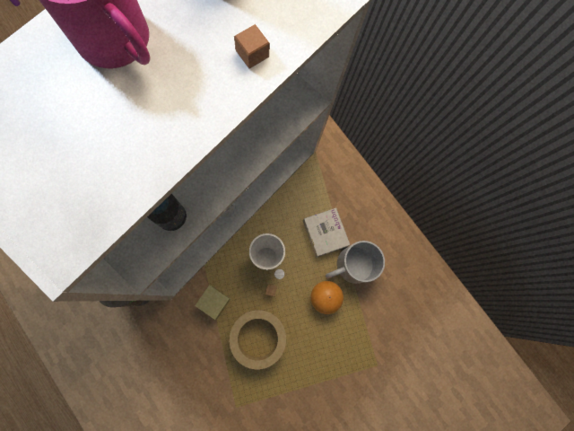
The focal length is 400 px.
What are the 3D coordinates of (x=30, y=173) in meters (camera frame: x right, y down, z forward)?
(-0.240, -0.039, 0.371)

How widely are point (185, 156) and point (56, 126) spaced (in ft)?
0.416

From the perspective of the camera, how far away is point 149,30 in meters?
0.409

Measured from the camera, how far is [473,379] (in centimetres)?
80.2

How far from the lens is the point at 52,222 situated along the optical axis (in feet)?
1.191

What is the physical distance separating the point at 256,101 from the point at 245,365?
1.702 ft

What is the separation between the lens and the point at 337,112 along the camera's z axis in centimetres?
137.9

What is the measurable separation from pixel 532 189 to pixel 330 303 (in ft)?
1.586

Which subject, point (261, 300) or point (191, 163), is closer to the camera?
point (191, 163)

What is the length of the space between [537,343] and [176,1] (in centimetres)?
166.8

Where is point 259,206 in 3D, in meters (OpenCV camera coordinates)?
(-0.058, -0.018, 0.838)

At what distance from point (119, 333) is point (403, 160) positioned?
891 millimetres

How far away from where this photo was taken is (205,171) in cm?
61.4

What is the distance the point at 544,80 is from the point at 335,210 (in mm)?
424

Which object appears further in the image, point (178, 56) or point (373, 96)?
point (373, 96)

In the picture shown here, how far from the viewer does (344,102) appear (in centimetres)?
129.1

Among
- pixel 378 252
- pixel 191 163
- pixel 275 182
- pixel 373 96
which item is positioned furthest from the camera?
pixel 373 96

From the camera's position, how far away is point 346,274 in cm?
77.3

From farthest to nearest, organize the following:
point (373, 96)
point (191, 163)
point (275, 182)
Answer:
point (373, 96)
point (275, 182)
point (191, 163)

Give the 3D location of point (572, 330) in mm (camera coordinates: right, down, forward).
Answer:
(713, 288, 988)

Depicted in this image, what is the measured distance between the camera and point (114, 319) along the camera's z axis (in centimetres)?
78.4

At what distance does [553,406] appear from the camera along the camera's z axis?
801 mm

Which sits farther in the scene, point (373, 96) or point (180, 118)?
point (373, 96)
